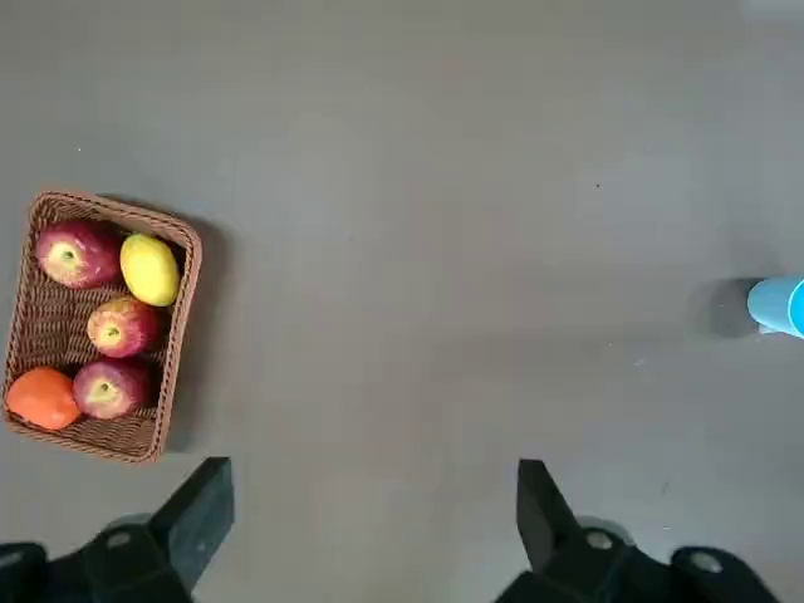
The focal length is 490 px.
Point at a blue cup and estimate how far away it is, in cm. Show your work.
Location: (774, 298)
Edges: (775, 278), (775, 331)
Apparent span = 331 - 278 = 53 px
True span ~ 6.2 cm
Distance = focal length * true span / apparent span = 490 * 6.2 / 53 = 57.3 cm
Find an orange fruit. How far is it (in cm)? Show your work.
Location: (40, 396)
Edges: (34, 422), (59, 371)
Apparent span = sqrt((59 - 34)**2 + (422 - 371)**2) = 57 px
True span ~ 6.2 cm
Distance = focal length * true span / apparent span = 490 * 6.2 / 57 = 53.3 cm
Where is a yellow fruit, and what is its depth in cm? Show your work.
Location: (148, 266)
Edges: (150, 238), (150, 304)
Apparent span = 304 - 238 = 66 px
True span ~ 7.7 cm
Distance = focal length * true span / apparent span = 490 * 7.7 / 66 = 57.2 cm
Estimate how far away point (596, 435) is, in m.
0.628
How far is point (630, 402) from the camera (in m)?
0.622
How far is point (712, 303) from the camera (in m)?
0.602
